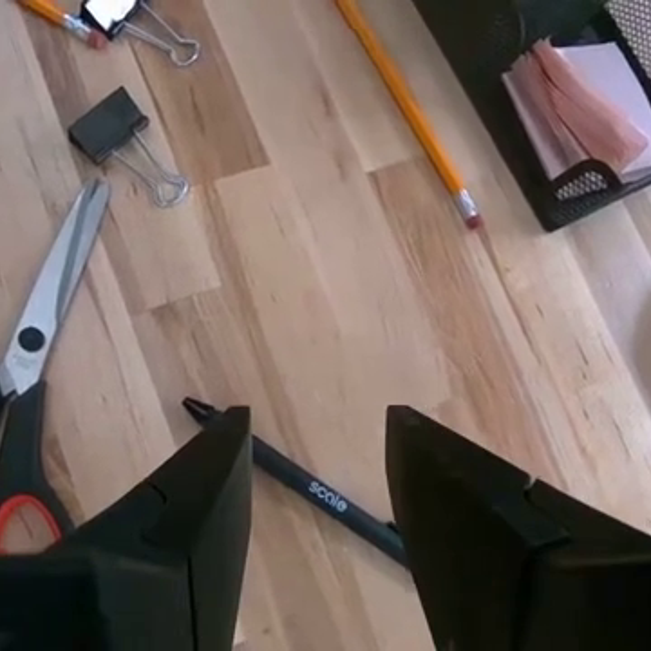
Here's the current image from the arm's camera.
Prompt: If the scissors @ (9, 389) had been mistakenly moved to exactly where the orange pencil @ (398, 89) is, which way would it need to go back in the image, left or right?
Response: Left.

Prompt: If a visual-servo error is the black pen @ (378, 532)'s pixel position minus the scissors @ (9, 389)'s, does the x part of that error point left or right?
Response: Right.

